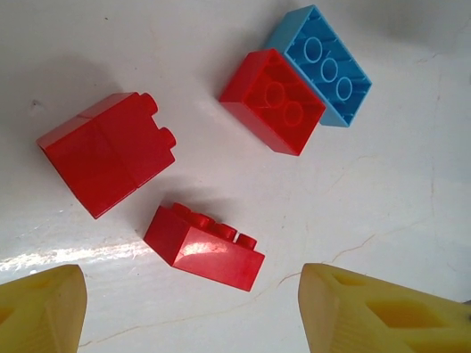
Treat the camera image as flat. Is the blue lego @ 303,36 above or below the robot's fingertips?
above
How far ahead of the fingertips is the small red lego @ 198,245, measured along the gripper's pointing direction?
0.048 m
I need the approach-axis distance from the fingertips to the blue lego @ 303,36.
0.126 m
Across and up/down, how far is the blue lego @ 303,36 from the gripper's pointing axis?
right: 0.060 m; up: 0.046 m
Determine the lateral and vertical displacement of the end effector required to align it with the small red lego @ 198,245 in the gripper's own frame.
right: 0.003 m; down: 0.029 m
